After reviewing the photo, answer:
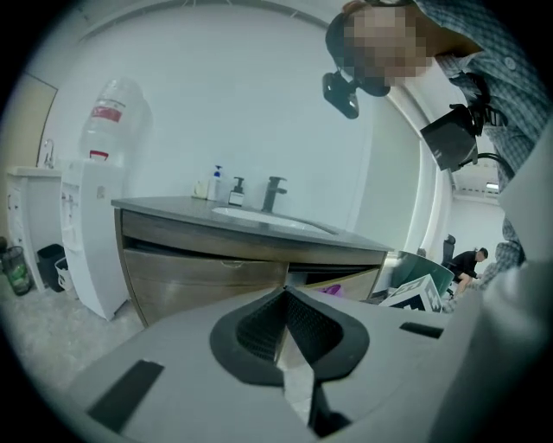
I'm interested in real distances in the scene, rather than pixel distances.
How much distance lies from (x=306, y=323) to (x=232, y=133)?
0.793 metres

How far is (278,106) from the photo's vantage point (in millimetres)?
621

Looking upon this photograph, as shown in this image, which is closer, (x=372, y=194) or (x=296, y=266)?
(x=296, y=266)

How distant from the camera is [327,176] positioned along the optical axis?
79.2cm

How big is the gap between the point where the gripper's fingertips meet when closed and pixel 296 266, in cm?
22.1

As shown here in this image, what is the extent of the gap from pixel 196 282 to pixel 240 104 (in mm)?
851

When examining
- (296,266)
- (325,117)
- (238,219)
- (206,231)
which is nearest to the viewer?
(206,231)

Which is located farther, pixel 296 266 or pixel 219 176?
pixel 219 176

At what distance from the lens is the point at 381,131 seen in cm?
98.5

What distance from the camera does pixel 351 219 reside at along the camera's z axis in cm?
91.7

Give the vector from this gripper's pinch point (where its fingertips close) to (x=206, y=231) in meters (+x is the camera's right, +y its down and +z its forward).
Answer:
(-0.144, -0.035, 0.114)

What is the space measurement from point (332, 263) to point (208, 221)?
310 mm

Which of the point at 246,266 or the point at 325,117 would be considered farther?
the point at 325,117

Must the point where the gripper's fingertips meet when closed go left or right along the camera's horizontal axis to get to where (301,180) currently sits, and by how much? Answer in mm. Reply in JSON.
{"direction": "right", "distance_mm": 120}

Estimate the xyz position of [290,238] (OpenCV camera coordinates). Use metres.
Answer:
(0.023, 0.034, 0.266)

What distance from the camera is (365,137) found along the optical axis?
82.1 cm

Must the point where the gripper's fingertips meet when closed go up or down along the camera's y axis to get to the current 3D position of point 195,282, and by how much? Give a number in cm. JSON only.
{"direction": "down", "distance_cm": 7.5}

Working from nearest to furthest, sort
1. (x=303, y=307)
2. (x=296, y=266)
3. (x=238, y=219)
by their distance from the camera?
(x=303, y=307) → (x=238, y=219) → (x=296, y=266)

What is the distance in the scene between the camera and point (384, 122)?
994 mm

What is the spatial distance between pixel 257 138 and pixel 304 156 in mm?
288

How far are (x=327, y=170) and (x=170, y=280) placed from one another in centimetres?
90.1

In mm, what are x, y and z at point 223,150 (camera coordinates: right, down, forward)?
(-292, -369, 601)

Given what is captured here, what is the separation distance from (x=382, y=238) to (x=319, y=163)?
3.689 ft

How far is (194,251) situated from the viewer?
22.5 cm

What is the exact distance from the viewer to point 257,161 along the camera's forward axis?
66.1cm

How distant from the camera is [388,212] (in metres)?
1.166

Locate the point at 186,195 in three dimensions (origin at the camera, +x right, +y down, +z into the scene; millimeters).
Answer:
(-487, -140, 592)
